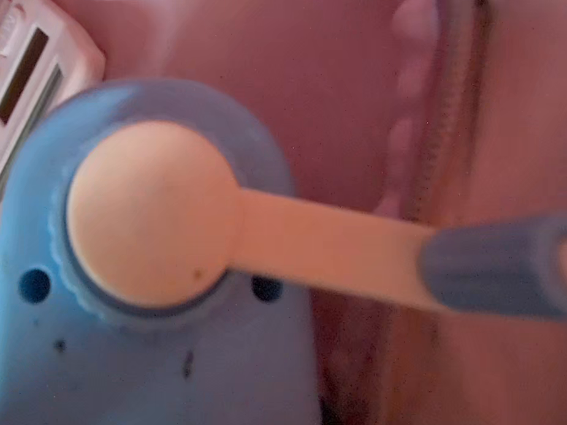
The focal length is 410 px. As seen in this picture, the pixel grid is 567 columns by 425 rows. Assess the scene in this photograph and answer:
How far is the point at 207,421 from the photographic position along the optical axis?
6.1 centimetres

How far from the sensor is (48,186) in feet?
0.192

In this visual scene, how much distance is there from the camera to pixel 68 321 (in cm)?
5.7

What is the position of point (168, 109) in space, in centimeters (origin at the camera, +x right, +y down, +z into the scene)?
(-1.9, -1.6, 6.6)

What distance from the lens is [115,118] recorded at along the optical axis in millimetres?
64

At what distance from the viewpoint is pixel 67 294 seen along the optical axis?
0.057 meters

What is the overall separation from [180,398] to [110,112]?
1.68 inches

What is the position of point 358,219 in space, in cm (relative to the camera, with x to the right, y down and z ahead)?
(1.0, 0.1, 6.7)

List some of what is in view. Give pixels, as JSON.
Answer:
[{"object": "blue pencil sharpener", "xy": [150, 378]}]

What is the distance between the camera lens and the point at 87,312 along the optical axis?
0.189 ft

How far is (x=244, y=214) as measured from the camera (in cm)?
6.2

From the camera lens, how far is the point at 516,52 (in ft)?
0.240
